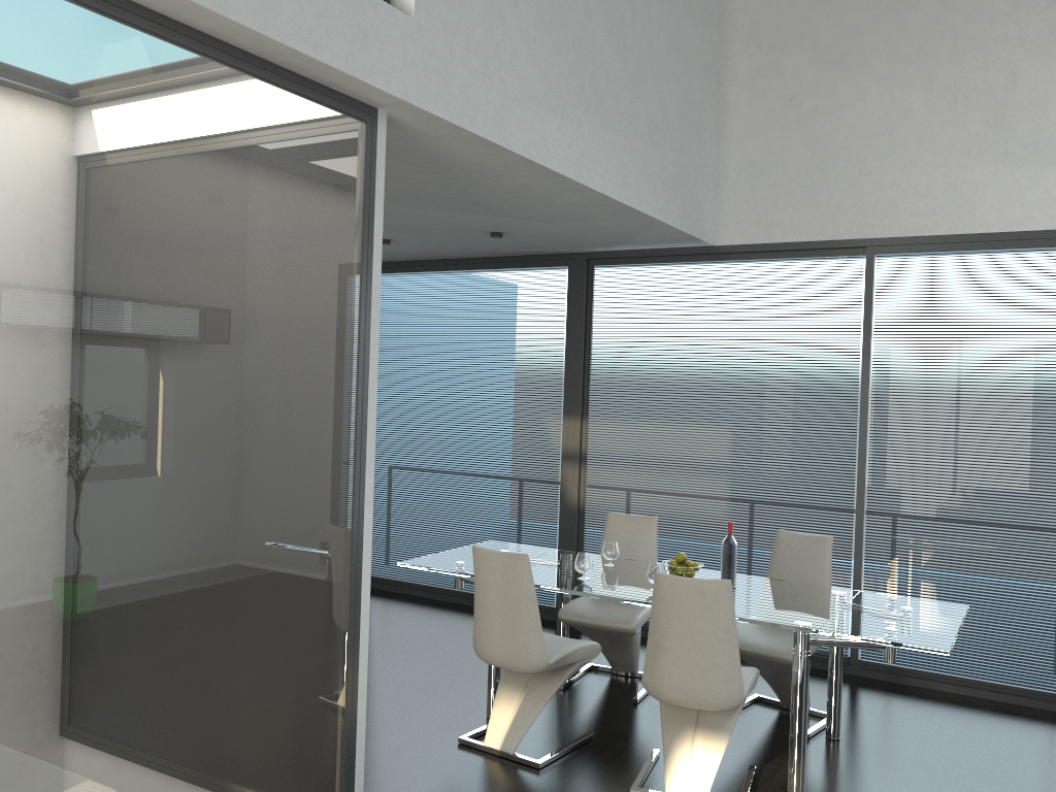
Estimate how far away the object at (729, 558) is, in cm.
463.2
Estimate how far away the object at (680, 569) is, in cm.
461.1
